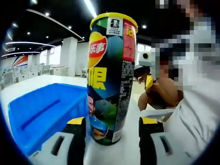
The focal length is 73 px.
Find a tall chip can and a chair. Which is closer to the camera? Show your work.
Tall chip can: at (109, 79), depth ≈ 7.0 cm
Chair: at (154, 113), depth ≈ 32.9 cm
Compare the depths: 7.0 < 32.9
Closer to the camera: tall chip can
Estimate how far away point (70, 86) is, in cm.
20.5
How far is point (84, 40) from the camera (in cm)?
402.4
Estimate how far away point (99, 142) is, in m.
0.10
